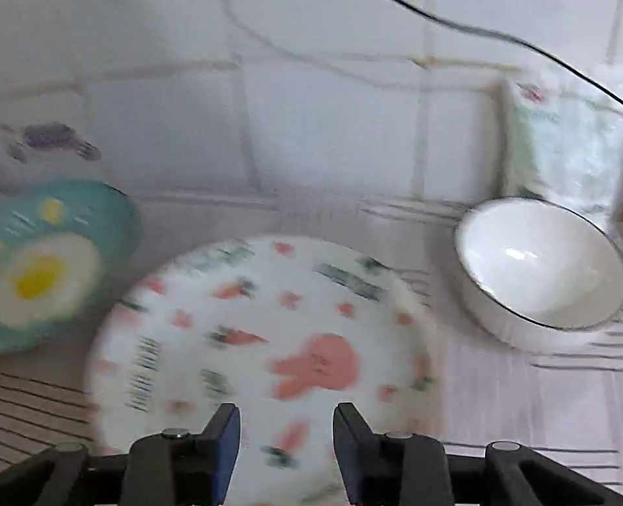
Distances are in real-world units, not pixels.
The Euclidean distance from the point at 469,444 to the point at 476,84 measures 25.8 centimeters.
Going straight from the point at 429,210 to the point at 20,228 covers 37.0 centimeters.
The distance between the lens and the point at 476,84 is 34.2 centimeters.
